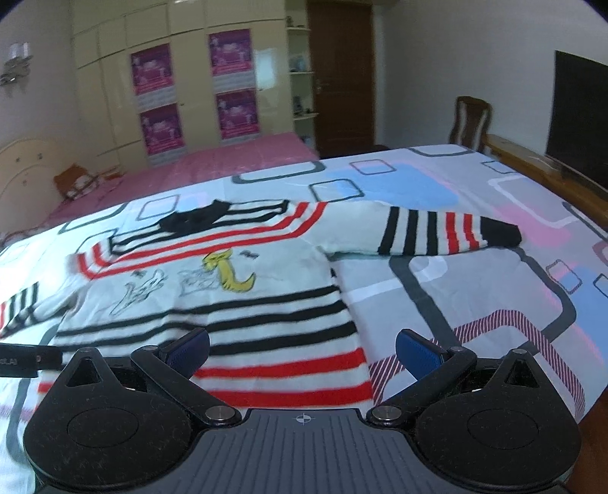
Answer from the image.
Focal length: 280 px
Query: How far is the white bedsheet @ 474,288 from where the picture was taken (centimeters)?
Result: It's 33.0 cm away.
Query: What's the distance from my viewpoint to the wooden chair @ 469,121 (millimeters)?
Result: Roughly 1859 mm.
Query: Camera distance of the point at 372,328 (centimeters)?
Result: Around 29.9 cm.
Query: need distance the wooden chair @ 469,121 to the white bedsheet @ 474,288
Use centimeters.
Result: Just about 226.2 cm.
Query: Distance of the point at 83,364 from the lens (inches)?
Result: Roughly 2.5 in.
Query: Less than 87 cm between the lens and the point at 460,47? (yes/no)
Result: No
